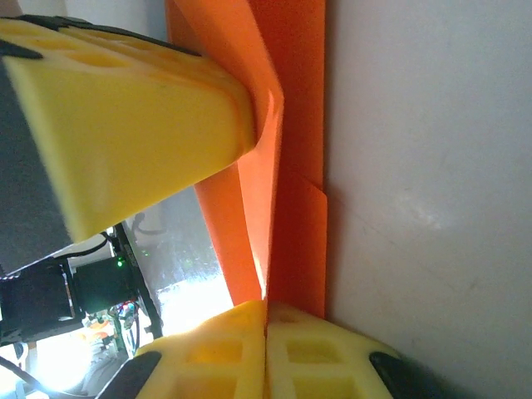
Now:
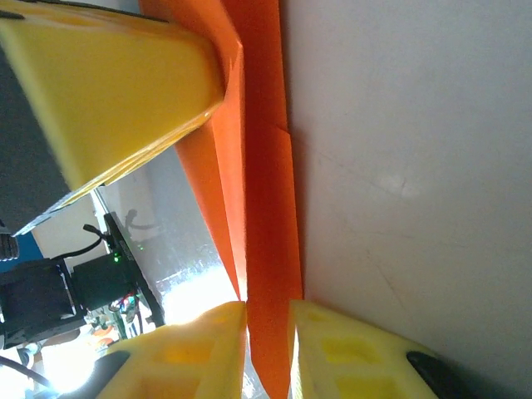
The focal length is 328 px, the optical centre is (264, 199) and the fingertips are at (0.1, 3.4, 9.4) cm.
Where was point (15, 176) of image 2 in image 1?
[14, 218]
